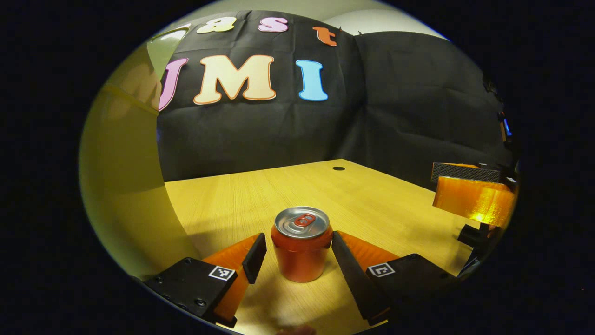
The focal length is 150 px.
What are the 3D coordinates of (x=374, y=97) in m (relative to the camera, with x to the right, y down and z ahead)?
(0.471, -0.503, 0.698)

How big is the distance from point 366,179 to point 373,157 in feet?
1.32

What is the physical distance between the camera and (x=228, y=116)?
507 mm

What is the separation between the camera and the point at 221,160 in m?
0.56

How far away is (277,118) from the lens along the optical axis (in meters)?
0.60

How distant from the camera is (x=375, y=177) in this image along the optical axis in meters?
0.52

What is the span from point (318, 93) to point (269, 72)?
10.45 inches

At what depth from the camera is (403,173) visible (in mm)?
696

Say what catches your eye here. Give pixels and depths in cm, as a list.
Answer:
- orange pop can (302,244): 10.9 cm
- wooden table (372,195): 37.1 cm

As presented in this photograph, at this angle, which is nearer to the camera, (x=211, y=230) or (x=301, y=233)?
(x=301, y=233)

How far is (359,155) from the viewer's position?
0.87 metres

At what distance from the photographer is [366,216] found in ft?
0.91

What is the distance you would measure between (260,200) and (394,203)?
0.35 m

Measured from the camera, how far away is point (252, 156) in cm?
61.1

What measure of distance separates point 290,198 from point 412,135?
75.7 centimetres

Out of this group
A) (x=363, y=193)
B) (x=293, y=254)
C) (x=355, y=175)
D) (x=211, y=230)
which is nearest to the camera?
(x=293, y=254)

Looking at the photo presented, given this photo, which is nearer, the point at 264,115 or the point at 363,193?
the point at 363,193

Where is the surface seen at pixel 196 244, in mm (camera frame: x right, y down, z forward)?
(-173, 143, 187)
